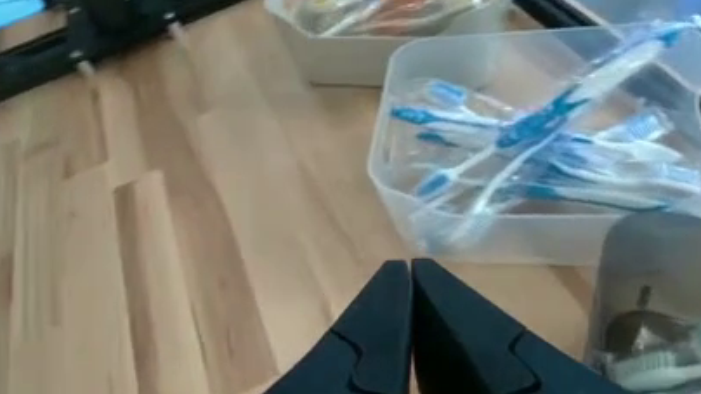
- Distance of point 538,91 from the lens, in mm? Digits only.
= 439
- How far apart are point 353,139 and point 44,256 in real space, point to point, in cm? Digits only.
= 26.5
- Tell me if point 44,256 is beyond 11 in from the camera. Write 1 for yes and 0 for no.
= 1
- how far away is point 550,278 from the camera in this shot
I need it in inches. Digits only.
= 13.6
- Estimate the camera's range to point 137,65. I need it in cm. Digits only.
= 61.2
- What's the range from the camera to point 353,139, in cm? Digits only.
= 46.2
